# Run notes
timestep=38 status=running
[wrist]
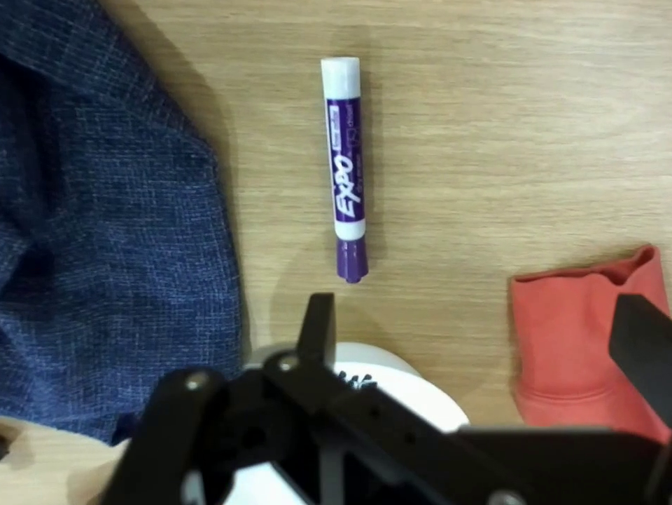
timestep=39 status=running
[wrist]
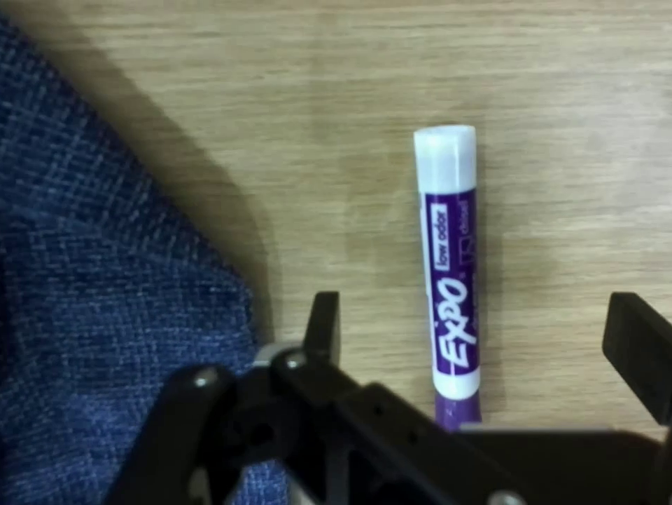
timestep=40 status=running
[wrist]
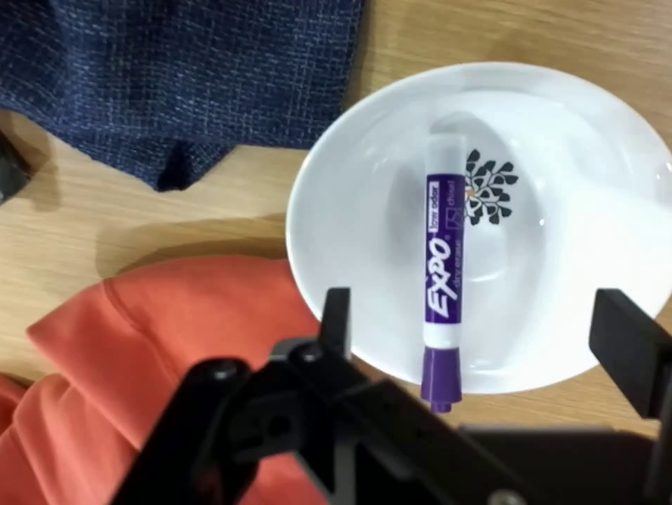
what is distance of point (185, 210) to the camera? approx. 11.2 in
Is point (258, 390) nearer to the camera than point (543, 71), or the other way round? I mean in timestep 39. point (258, 390)
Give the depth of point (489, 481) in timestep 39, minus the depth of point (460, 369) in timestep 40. -6.6 in
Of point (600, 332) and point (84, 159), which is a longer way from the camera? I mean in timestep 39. point (600, 332)
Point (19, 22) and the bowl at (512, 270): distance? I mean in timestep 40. approx. 9.5 in
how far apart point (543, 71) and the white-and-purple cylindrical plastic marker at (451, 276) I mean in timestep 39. approx. 2.7 in
